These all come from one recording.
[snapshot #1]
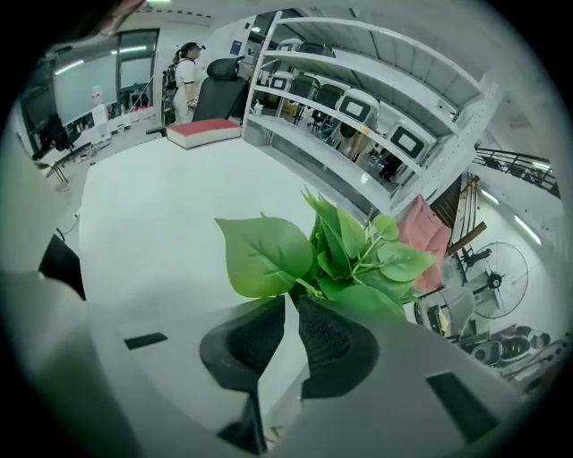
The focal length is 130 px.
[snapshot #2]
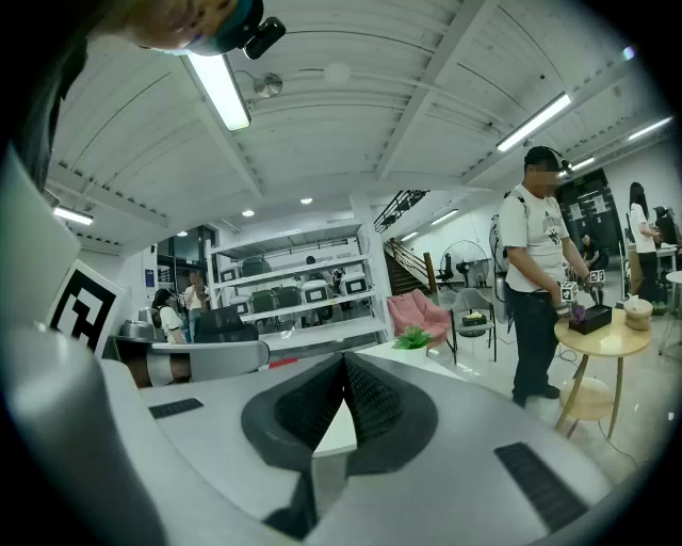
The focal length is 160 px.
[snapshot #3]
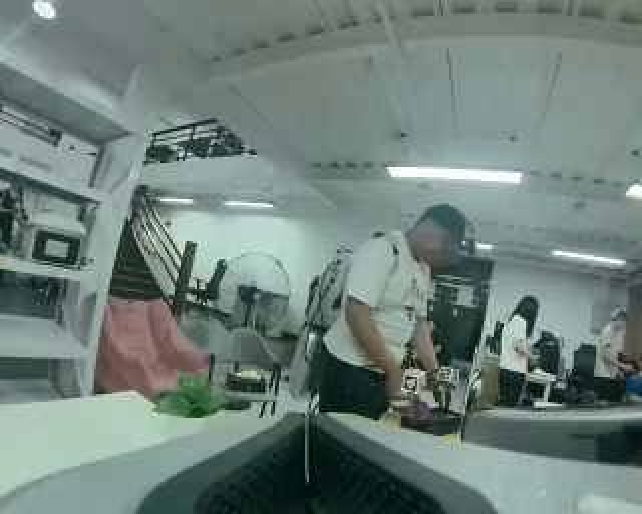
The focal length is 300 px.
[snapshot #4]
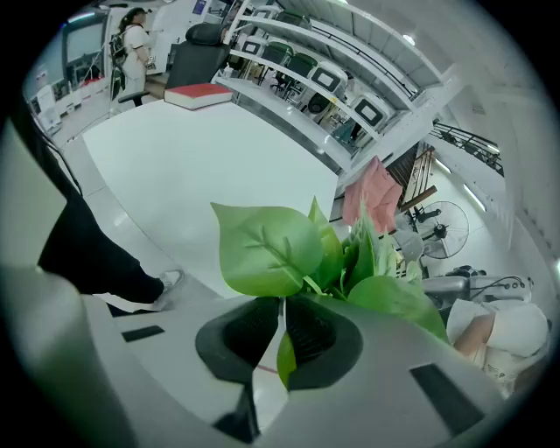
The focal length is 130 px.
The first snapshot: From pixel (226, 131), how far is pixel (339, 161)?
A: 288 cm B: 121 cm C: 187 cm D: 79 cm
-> B
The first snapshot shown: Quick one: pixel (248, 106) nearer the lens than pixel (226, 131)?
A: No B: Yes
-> A
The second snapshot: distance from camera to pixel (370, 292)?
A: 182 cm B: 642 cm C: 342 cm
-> A
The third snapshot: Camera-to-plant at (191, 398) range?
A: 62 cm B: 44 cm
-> A
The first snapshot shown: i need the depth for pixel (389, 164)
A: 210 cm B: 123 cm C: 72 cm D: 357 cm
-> D
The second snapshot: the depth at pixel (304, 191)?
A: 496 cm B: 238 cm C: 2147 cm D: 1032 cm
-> B
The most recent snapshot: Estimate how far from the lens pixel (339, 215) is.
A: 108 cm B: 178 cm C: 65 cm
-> B
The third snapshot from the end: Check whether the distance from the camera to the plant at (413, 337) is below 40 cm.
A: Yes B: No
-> B
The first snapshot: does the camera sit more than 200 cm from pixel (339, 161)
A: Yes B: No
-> B
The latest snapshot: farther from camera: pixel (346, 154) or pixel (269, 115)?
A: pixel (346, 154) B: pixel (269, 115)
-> B
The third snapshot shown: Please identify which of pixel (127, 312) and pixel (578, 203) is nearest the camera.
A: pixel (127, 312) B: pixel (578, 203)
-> A
